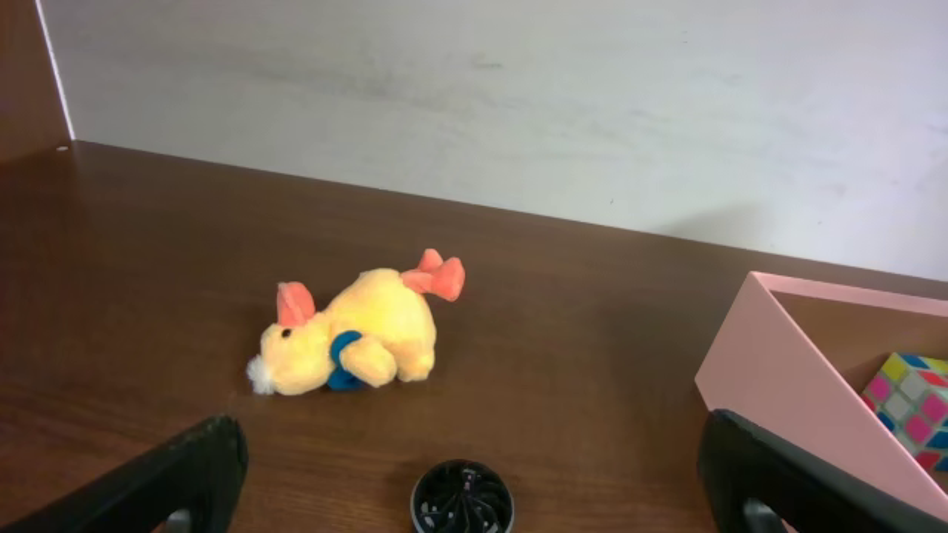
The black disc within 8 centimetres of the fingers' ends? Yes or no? no
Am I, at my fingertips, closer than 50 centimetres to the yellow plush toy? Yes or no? yes
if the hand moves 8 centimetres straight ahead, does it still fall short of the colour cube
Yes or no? yes
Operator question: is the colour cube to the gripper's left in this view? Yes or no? no
